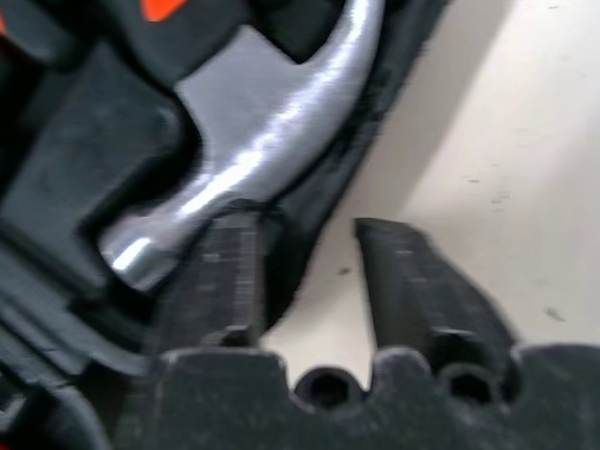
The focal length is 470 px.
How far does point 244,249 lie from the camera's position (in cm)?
9.2

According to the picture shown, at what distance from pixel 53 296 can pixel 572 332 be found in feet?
0.411

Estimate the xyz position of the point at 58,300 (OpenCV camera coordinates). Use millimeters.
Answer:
(-52, 16, 98)

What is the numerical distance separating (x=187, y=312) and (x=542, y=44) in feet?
0.360

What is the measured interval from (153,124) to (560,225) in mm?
104

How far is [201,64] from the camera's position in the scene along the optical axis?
0.344 feet

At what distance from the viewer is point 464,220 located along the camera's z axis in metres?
0.123

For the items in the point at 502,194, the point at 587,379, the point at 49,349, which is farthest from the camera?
the point at 502,194

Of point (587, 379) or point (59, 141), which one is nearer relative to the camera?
point (587, 379)

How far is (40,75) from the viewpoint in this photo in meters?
0.110

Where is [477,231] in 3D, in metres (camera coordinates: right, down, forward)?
(0.046, 0.002, 0.123)

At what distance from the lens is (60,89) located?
109 millimetres

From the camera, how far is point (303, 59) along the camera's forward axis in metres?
0.110

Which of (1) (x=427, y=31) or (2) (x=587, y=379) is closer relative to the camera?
(2) (x=587, y=379)

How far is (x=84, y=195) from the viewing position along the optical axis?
102 millimetres

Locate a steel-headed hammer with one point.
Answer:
(271, 136)

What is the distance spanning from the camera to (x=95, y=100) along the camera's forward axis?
10.4 cm

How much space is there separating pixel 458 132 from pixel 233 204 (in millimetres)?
62
